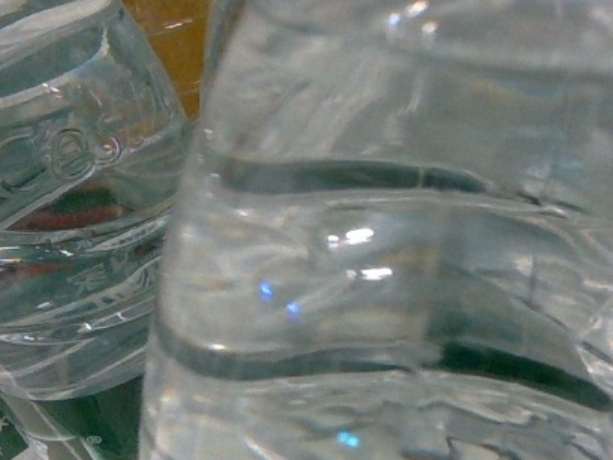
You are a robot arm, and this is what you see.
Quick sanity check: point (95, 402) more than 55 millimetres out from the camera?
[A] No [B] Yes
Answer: [B] Yes
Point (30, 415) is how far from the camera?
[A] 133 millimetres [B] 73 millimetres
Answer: [A] 133 millimetres
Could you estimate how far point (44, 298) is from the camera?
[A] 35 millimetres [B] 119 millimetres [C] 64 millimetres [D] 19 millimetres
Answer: [B] 119 millimetres
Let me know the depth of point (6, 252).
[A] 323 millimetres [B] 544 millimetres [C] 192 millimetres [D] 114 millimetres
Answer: [D] 114 millimetres
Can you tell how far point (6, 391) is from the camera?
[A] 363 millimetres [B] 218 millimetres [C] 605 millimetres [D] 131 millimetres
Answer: [D] 131 millimetres
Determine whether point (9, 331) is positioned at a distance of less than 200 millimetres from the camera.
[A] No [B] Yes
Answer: [B] Yes
